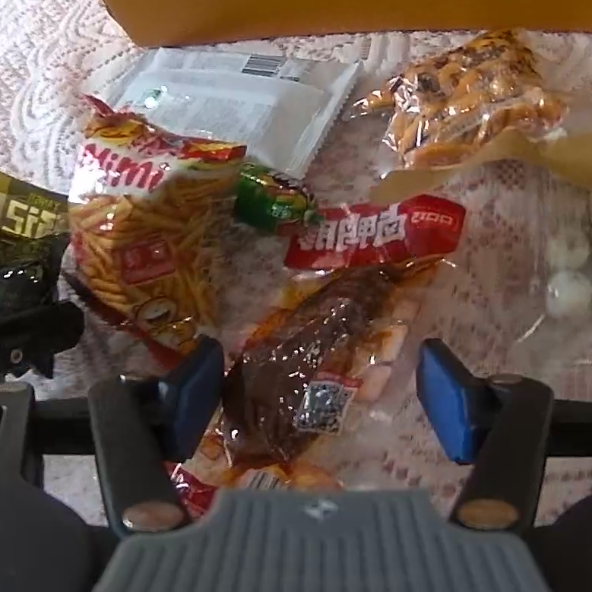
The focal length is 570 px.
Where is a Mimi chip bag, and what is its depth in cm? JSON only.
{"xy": [156, 238], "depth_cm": 17.8}
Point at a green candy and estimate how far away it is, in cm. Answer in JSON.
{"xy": [270, 200], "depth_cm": 19.9}
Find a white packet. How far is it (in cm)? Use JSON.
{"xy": [240, 101], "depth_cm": 24.5}
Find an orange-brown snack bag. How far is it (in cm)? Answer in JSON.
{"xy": [468, 101], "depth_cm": 18.6}
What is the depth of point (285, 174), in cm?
20.9
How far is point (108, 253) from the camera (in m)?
0.171
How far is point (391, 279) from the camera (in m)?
0.178
